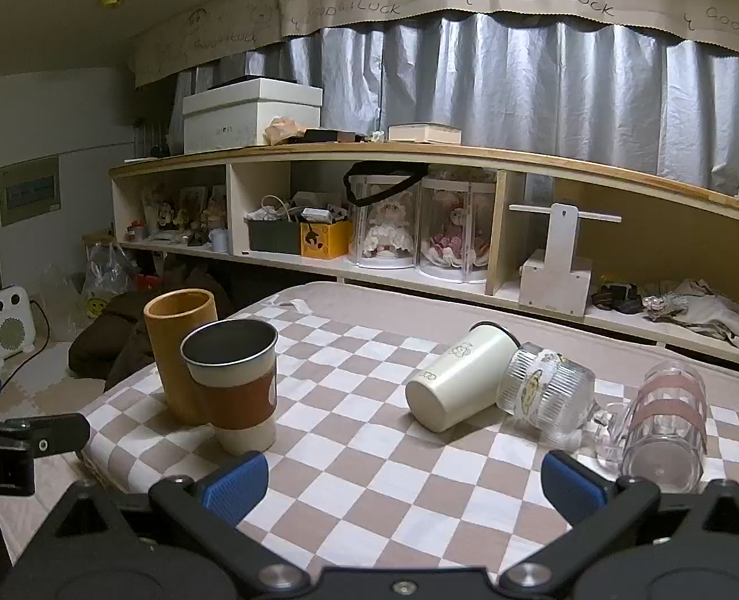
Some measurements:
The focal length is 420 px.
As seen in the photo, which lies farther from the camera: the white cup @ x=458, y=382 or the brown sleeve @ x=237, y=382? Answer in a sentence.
The more distant is the white cup.
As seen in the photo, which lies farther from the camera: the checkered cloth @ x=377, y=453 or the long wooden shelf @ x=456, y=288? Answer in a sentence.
The more distant is the long wooden shelf.
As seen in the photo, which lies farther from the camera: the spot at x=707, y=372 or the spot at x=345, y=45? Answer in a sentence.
The more distant is the spot at x=345, y=45.
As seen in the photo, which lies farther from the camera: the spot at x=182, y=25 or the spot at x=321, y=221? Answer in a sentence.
The more distant is the spot at x=182, y=25.
